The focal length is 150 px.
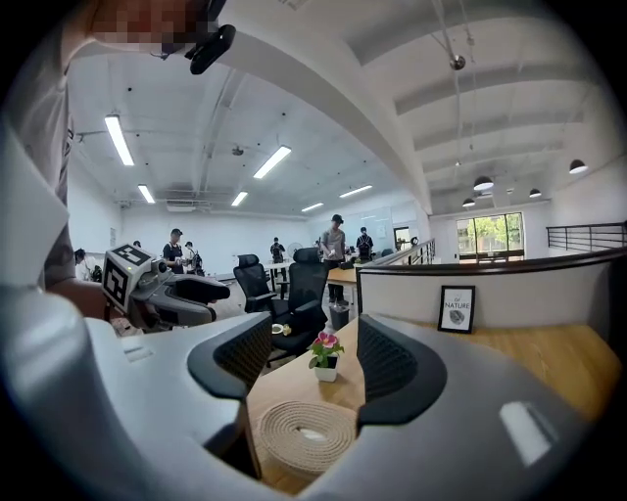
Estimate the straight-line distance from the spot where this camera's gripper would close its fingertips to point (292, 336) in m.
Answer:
1.258

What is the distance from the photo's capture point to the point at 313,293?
4.581 feet

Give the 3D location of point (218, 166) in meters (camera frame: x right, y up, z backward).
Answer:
(-2.590, 2.186, -3.448)

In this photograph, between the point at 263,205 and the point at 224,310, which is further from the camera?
the point at 263,205

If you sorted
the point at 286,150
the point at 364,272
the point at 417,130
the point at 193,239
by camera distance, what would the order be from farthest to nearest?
the point at 193,239
the point at 417,130
the point at 286,150
the point at 364,272

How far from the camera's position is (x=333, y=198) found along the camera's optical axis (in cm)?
598.0

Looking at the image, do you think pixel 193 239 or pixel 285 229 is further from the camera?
pixel 285 229

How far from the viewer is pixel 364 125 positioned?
1030 millimetres

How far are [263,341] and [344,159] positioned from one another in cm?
491.4

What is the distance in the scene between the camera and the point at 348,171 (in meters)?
4.846

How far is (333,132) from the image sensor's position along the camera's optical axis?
114.11 inches

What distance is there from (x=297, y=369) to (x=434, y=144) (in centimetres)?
508.7

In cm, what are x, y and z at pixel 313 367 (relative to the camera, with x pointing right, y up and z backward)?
(0.6, -35.4, -35.7)

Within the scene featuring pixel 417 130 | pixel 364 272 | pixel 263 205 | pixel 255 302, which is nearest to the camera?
pixel 364 272

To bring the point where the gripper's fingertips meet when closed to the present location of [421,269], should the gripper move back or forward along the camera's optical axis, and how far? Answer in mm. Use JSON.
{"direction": "forward", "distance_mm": 525}

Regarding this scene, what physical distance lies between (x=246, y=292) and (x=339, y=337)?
1.462 meters

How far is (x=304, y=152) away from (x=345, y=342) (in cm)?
419.3

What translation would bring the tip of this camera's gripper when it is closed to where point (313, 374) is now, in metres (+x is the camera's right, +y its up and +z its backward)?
(0.010, -0.373, -0.291)

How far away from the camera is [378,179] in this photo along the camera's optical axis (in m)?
5.006

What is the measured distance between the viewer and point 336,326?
1.837 m

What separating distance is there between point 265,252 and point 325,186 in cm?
380.3

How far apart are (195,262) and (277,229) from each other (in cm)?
355.1

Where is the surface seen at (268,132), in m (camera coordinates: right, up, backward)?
(-0.922, 2.415, -2.659)

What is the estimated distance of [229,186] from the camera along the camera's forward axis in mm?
4689

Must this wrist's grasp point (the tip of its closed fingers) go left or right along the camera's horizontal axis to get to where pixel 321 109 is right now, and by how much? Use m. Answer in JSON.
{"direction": "right", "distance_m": 0.078}

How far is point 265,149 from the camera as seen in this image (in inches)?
126.22

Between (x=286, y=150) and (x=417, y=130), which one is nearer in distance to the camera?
(x=286, y=150)
